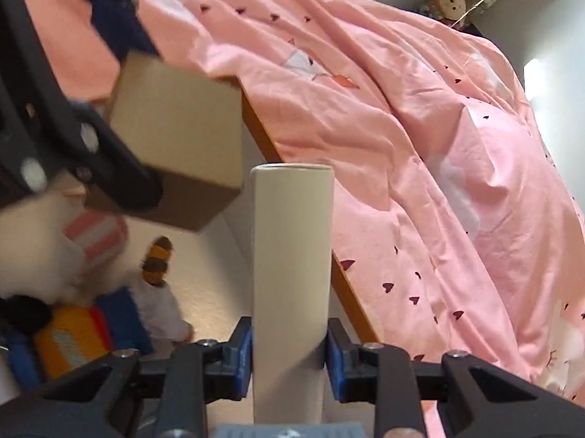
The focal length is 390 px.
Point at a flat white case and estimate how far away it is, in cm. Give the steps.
Location: (290, 271)
Endpoints: (252, 294), (329, 294)
Apparent span = 329 − 252 = 77 px
Physical span ≈ 2.4 cm
Depth = focal length × physical span ÷ apparent span = 390 × 2.4 ÷ 77 = 12.2 cm
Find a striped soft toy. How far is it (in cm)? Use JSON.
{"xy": [92, 234], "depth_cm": 22.1}
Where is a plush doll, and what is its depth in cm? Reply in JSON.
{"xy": [81, 333], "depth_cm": 21.0}
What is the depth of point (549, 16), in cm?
134.5
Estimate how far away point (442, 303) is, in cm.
41.2
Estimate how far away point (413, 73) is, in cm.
53.7
